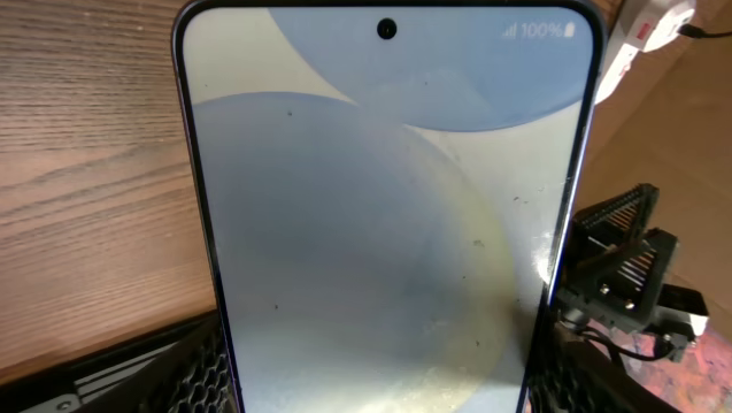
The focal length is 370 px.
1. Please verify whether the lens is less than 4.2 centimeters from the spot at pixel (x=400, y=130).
no
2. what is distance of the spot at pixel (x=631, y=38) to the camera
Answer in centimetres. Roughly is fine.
43
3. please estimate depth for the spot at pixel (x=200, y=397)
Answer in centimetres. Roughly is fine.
8
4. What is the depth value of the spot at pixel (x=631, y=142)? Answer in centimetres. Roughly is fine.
79
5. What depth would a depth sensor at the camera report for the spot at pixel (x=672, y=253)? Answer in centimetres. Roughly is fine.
29
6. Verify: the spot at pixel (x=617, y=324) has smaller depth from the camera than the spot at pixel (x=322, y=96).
no
